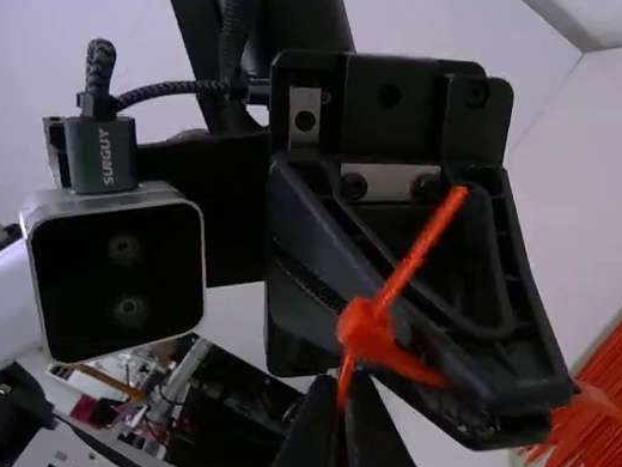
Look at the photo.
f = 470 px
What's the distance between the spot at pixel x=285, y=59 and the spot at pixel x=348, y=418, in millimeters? 94 millimeters
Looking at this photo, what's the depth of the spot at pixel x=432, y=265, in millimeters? 122 millimeters
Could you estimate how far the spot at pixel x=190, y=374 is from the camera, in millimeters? 1864 millimeters
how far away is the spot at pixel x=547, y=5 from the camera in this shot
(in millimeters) 717 millimeters
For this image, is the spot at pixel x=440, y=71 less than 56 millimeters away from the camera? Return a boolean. False
